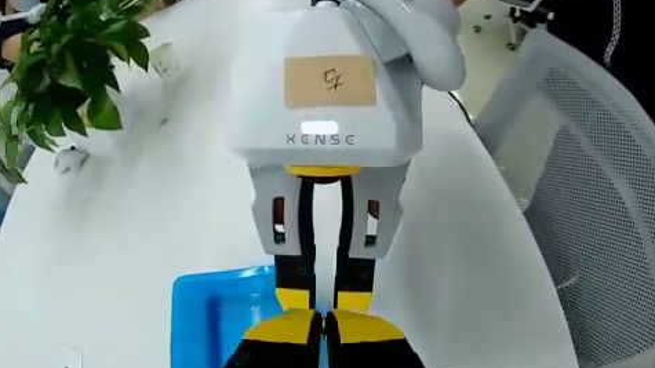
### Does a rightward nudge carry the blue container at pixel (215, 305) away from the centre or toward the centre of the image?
toward the centre

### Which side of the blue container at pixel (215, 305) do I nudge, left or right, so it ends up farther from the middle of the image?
right

